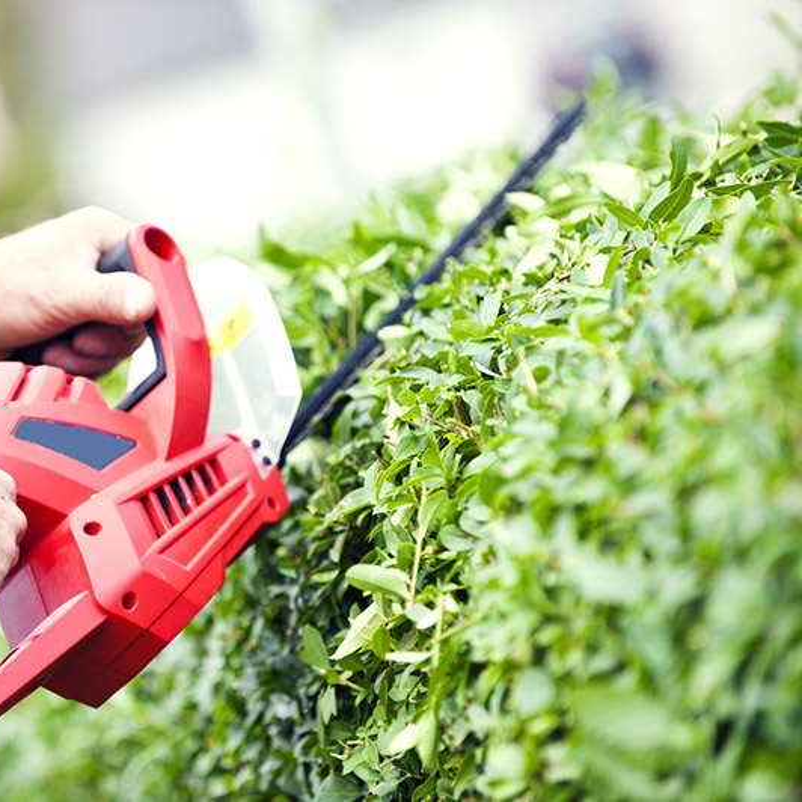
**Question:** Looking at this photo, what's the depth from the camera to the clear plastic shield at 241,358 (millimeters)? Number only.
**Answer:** 850

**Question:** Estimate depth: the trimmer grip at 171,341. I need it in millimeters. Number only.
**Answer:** 817

